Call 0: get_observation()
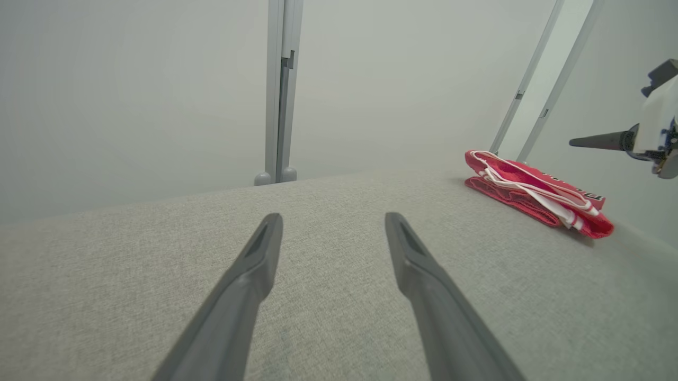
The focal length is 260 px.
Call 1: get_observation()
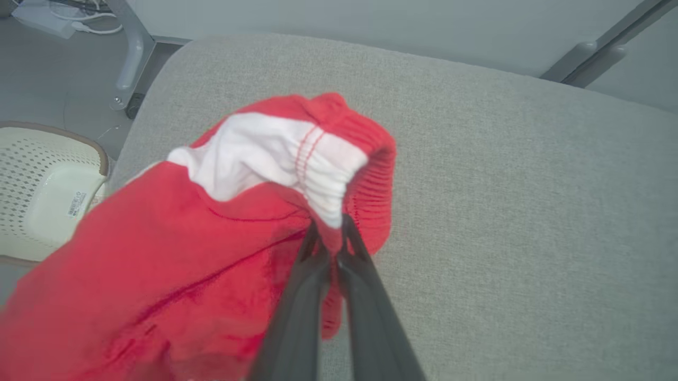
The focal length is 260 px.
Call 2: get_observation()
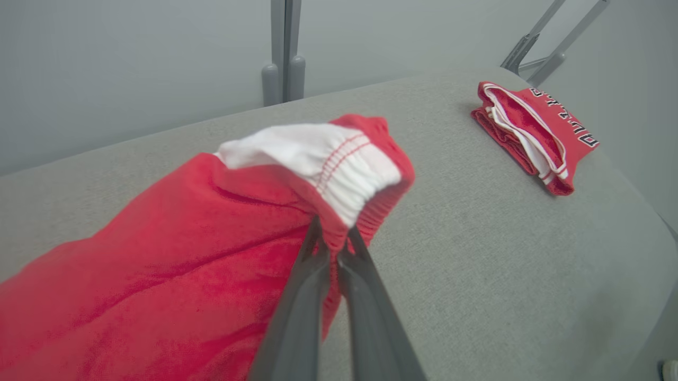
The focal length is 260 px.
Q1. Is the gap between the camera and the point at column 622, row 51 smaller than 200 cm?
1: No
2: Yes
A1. 2

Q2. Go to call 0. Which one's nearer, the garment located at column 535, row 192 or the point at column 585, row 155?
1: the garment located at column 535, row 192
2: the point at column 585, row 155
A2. 1

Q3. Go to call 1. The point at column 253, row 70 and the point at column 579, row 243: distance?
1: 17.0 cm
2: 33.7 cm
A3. 2

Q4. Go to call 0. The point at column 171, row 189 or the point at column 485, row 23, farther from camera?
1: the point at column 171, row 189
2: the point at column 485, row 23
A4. 2

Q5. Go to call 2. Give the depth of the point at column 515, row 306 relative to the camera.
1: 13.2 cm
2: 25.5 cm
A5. 2

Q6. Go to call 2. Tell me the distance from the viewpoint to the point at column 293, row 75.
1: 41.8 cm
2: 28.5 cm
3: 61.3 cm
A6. 3

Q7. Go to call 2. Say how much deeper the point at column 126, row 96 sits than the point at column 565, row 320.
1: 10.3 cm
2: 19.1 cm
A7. 2

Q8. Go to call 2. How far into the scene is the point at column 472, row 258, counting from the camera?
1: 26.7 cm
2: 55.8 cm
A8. 1

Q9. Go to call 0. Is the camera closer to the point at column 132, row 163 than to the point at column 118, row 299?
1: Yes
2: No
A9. 2

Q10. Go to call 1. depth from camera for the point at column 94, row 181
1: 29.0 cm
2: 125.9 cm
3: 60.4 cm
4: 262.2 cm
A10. 3

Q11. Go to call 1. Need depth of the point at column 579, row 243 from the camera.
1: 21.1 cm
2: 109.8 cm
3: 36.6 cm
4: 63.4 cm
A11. 1

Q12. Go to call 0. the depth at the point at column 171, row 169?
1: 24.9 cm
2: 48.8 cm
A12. 2

